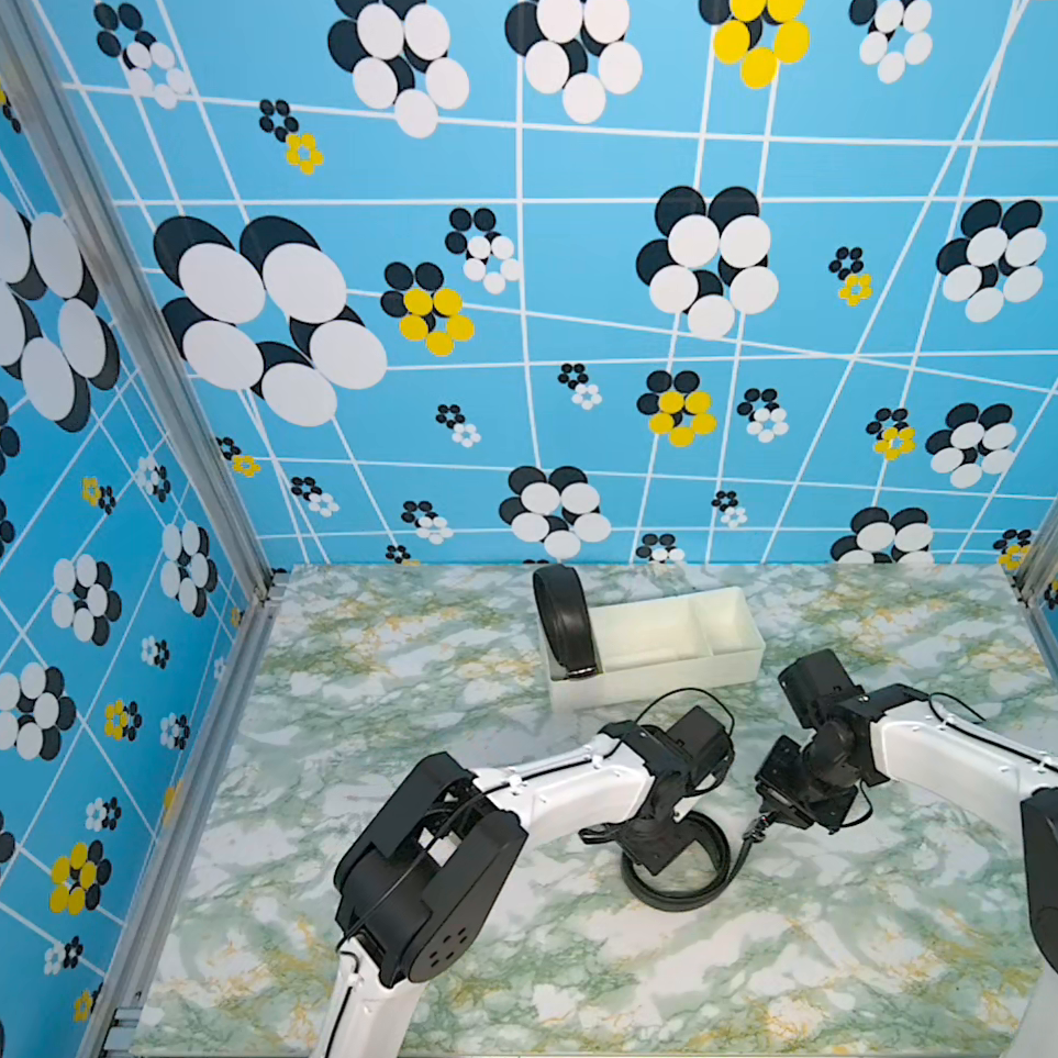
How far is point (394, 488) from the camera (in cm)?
114.9
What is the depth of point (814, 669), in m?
0.796
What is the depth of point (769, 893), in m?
0.921
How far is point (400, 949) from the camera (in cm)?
51.8
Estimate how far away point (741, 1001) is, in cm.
84.5
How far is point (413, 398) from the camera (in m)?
1.039
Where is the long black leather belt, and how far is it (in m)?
(569, 641), 0.975 m
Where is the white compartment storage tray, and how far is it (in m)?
(685, 644), 1.135 m
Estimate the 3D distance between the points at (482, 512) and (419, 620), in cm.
18.4
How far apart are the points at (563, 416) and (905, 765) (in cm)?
63.6
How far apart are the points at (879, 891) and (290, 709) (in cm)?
77.4
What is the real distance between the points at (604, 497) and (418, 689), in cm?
38.1
